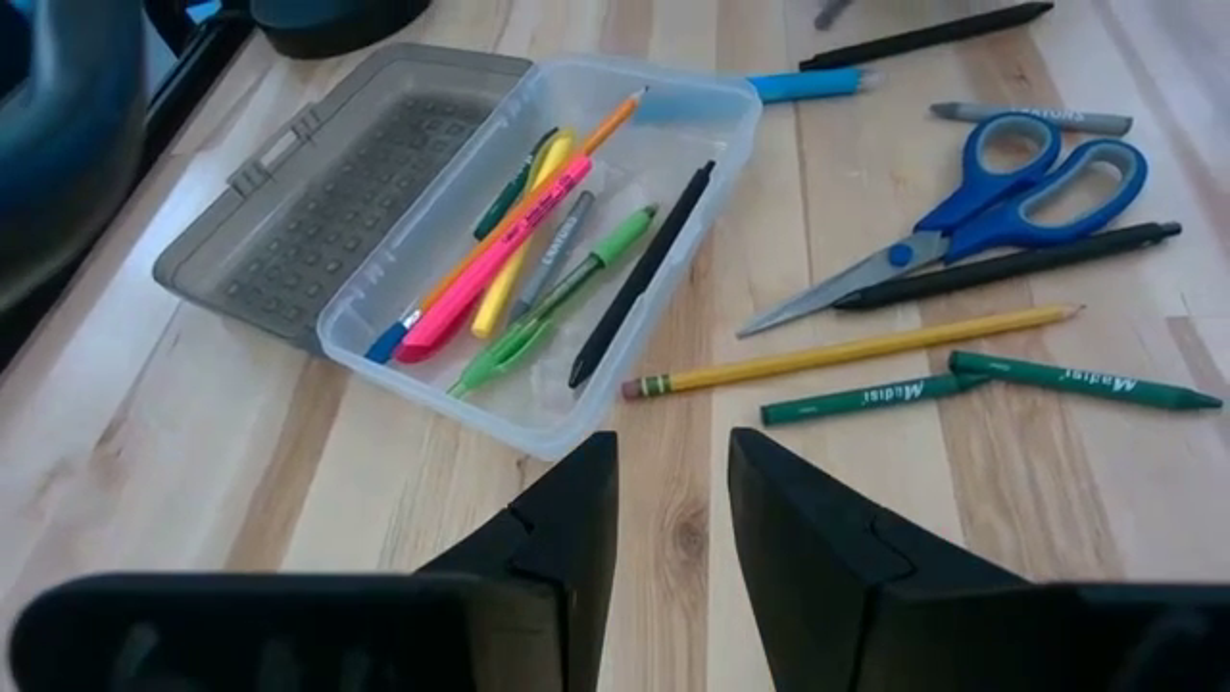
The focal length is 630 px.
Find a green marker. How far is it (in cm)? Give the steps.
Pixel: (933, 387)
Edges: (761, 416), (990, 378)
Size in pixels = sqrt((990 - 761)**2 + (416 - 378)**2) = 232 px
Actual size ~ 9.1 cm
Distance = focal length * actual size / size in pixels = 630 * 9.1 / 232 = 24.7 cm
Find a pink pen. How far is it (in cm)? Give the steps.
Pixel: (437, 323)
Edges: (404, 360), (591, 162)
Size in pixels = sqrt((591 - 404)**2 + (360 - 162)**2) = 272 px
Actual size ~ 13.7 cm
Distance = focal length * actual size / size in pixels = 630 * 13.7 / 272 = 31.7 cm
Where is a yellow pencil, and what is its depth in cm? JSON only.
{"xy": [886, 345], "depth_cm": 25.7}
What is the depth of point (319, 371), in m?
0.313
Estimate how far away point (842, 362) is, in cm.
26.2
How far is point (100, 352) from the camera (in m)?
0.351
